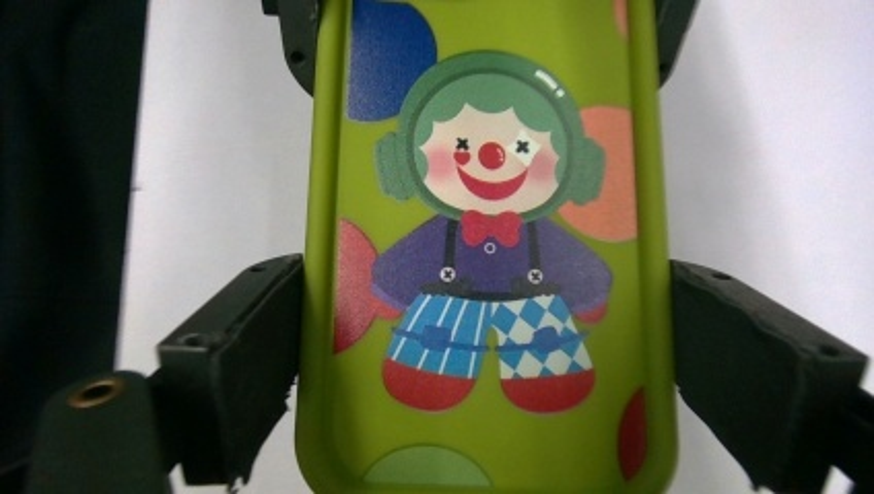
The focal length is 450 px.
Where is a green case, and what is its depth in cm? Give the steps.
Location: (487, 365)
Edges: (308, 245), (664, 245)
Apparent size = 664 − 308 = 356 px
Actual size ≈ 6.6 cm
Distance from the camera = focal length × actual size / apparent size = 450 × 6.6 / 356 = 8.3 cm
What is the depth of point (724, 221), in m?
0.18
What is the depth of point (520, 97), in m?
0.09
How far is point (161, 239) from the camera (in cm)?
16.5
